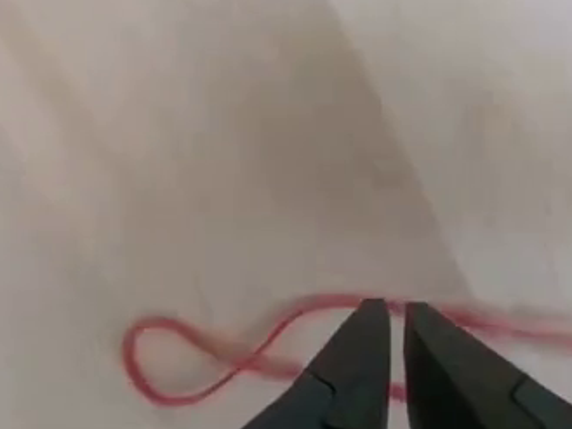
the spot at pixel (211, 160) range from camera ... 14 cm
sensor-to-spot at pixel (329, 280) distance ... 14 cm
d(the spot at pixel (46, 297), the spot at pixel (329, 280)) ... 8 cm
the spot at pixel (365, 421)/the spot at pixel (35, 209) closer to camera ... the spot at pixel (365, 421)
